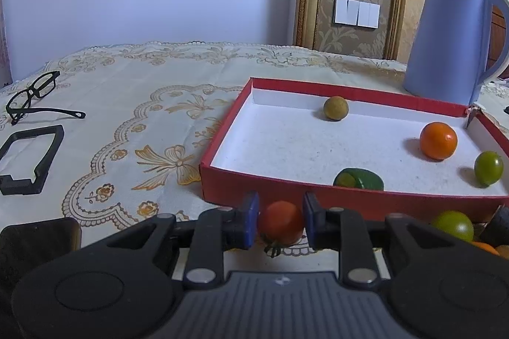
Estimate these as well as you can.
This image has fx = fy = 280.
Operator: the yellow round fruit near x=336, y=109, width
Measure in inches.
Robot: 1.2 in
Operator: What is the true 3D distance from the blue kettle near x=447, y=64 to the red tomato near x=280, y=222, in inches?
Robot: 16.2 in
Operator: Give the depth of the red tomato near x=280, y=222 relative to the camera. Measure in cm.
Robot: 12.3 cm
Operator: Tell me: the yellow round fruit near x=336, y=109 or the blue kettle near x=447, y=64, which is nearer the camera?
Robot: The yellow round fruit
